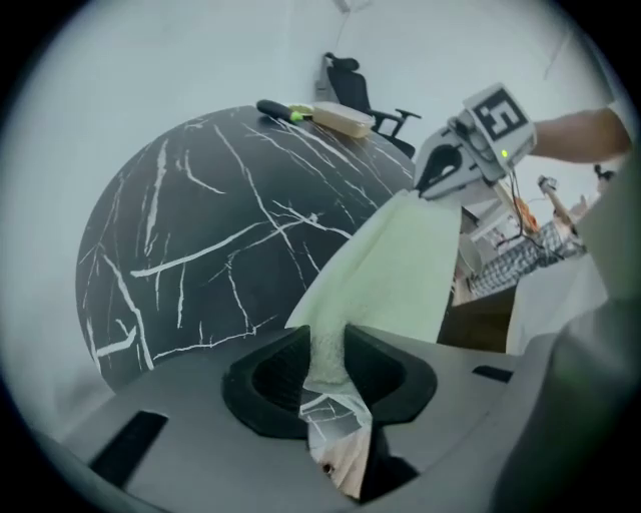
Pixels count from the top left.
**Question:** How much more distant than the point at (407, 260) is the point at (207, 182)? A rough figure will do. Reply in plain English.
**Answer:** Taking the point at (407, 260) as the reference, the point at (207, 182) is farther away by 5cm.

**Question:** Which is the closer of the two, the point at (185, 197) or the point at (212, 286)? Reply in plain English.
**Answer:** From the camera's viewpoint, the closer of the point at (185, 197) and the point at (212, 286) is the point at (212, 286).

**Question:** How far is the point at (407, 260) located from the point at (185, 197)? A rough figure will do. Reply in plain English.
**Answer:** The Euclidean distance from the point at (407, 260) to the point at (185, 197) measures 30cm.

**Question:** Does the point at (307, 282) lie farther from the camera than the point at (372, 152)? Write 1 for yes and 0 for no.
**Answer:** 0

